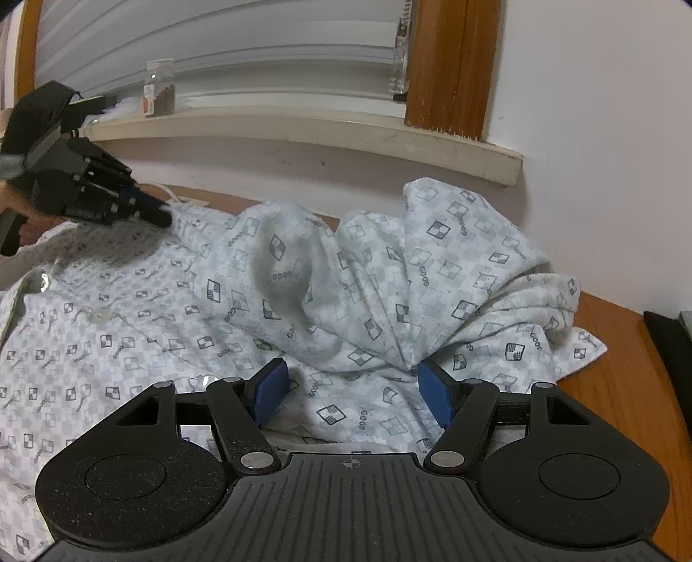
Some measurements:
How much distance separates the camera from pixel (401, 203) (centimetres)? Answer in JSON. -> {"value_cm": 32}
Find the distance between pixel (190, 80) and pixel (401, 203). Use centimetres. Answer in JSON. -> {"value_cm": 42}
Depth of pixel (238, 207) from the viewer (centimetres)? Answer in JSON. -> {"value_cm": 36}
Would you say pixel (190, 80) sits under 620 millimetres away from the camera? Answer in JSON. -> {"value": true}
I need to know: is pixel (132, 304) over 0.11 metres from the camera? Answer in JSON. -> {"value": true}
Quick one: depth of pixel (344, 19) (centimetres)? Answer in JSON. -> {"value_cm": 29}
